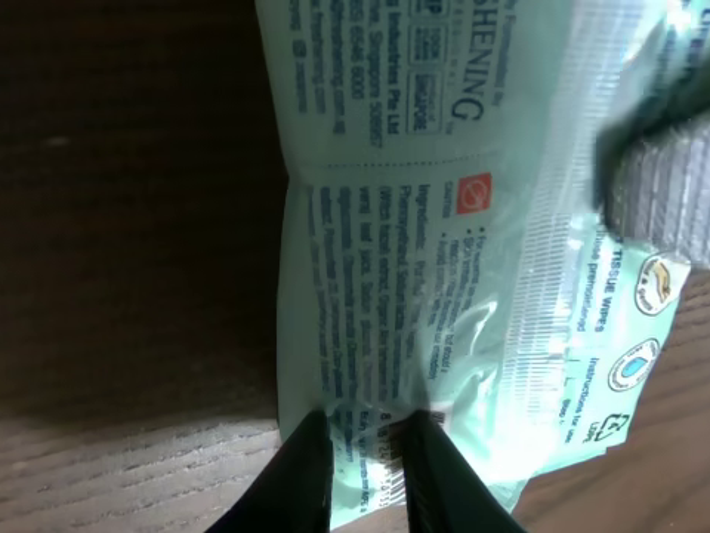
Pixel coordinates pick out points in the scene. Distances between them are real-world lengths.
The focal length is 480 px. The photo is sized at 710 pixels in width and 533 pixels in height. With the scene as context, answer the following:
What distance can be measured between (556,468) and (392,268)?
0.270 ft

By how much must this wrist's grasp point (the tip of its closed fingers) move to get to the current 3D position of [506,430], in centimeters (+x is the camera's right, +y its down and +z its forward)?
(3.4, 0.4, 1.5)

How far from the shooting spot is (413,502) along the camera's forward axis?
8.1 centimetres

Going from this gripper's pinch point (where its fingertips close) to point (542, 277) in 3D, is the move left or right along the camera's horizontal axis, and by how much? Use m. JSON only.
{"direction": "right", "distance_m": 0.038}

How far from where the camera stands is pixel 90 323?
79 millimetres

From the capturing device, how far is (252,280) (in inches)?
3.35

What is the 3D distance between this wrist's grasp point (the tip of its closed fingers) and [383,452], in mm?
7

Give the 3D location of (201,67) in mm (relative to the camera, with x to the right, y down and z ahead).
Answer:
(-22, -29, 70)

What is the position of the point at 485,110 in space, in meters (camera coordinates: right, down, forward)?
(0.022, -0.026, 0.079)

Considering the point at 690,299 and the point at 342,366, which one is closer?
the point at 342,366

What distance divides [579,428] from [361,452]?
6.0cm

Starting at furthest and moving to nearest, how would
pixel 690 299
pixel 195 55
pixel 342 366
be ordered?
pixel 690 299 → pixel 342 366 → pixel 195 55

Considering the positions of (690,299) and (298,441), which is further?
(690,299)

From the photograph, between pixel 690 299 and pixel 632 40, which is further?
pixel 690 299

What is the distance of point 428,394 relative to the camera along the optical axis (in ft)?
0.32

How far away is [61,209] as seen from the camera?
7.1 cm

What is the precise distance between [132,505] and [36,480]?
0.02 m

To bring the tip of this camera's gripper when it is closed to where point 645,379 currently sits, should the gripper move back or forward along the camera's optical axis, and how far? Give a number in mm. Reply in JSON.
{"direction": "forward", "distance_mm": 26}

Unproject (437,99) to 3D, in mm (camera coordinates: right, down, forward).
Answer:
(13, -26, 76)

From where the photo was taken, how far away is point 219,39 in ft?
0.23

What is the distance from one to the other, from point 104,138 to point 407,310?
0.06m

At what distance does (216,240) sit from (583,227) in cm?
7.0

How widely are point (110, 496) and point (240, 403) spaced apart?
3.1 centimetres

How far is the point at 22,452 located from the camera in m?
0.08

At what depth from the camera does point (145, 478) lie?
94mm

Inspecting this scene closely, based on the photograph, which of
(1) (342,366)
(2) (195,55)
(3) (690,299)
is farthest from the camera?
(3) (690,299)

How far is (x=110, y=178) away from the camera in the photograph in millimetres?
72
